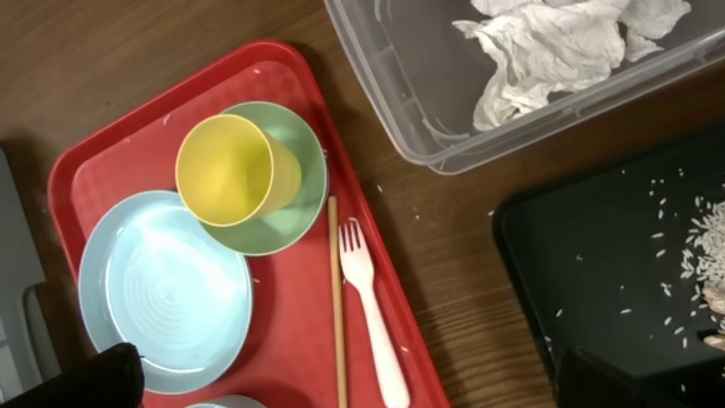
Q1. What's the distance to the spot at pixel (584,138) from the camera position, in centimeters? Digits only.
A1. 32.5

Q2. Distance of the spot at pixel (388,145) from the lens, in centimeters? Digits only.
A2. 35.8

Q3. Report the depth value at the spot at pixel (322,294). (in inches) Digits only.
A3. 14.5

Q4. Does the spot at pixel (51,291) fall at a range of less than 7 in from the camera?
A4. No.

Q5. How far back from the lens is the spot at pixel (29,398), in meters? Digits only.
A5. 0.065

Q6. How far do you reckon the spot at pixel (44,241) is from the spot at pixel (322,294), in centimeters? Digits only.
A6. 31.2

